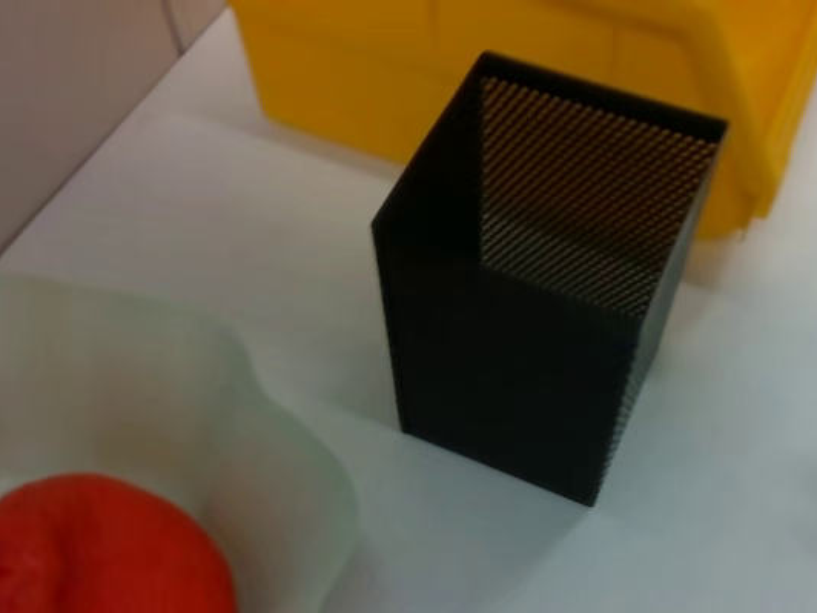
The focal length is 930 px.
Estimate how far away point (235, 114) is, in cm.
40.7
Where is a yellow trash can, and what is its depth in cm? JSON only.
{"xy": [361, 72], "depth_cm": 34.8}
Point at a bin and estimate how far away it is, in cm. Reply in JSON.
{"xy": [535, 229], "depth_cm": 30.5}
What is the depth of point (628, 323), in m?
0.218
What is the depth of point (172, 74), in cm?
42.1
